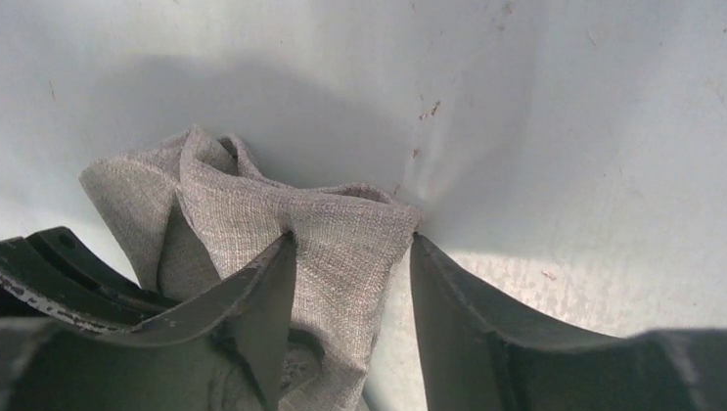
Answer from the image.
Depth of the surface at <270, 130> minus depth of the surface at <255, 371>? -> 6.6 cm
Guess how far the surface at <5, 161> is from the lens. -> 23.1 cm
How far into the scene is the surface at <374, 304>, counting from the camera? -> 15.4 cm
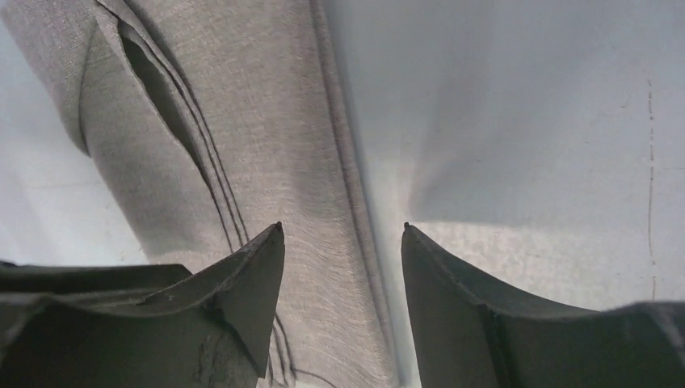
Depth of the surface at <31, 68> minus depth of the surface at <464, 366>? -> 12.4 cm
Guess how far the surface at <595, 205> is from the lens. -> 12.5 cm
How far into the scene is the surface at <563, 102>, counting from the camera? -> 11.6 cm
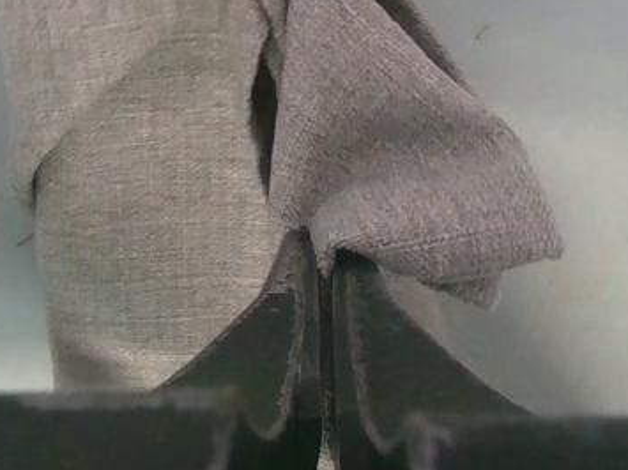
Guess how far the surface at <561, 352> is from the lens. -> 19.6 cm
How far into the scene is the surface at <246, 154>, counting from the camera? -> 18.1 cm
